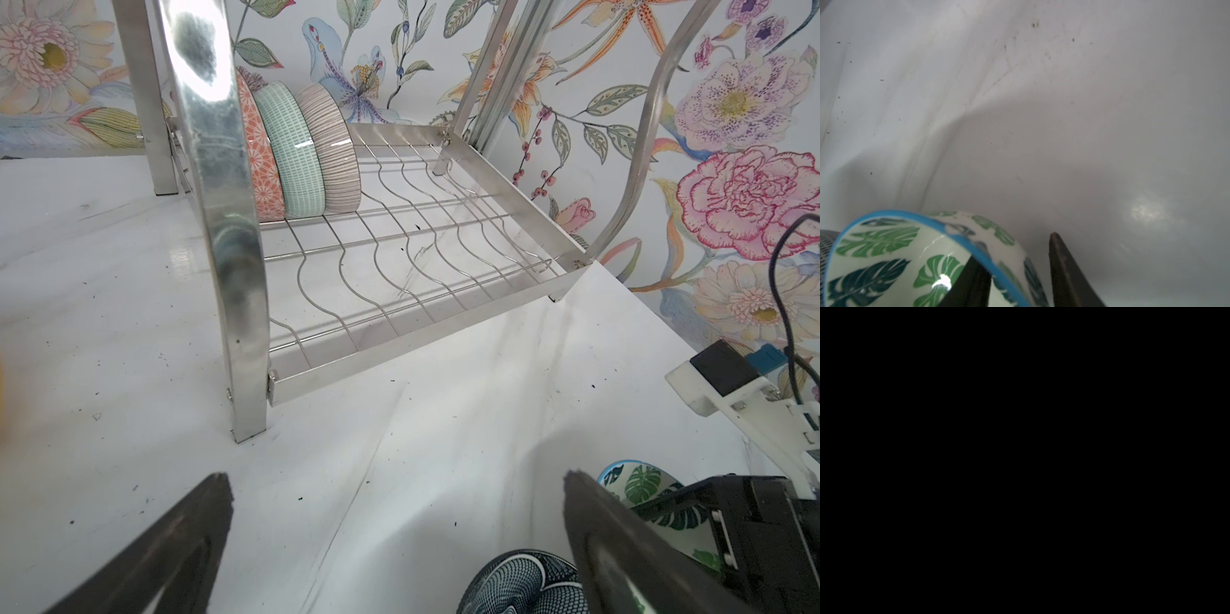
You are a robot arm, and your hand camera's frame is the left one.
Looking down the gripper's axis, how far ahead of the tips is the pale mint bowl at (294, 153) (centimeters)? Approximately 23.6 cm.
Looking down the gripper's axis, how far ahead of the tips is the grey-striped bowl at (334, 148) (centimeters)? Approximately 25.7 cm.
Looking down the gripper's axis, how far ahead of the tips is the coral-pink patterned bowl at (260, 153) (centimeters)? Approximately 21.6 cm.
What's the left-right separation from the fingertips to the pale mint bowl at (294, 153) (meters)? It's 0.079 m to the left.
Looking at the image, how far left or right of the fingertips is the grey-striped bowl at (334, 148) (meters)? Should be 0.050 m to the left.
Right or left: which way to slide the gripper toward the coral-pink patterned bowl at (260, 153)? It's left for the coral-pink patterned bowl at (260, 153).
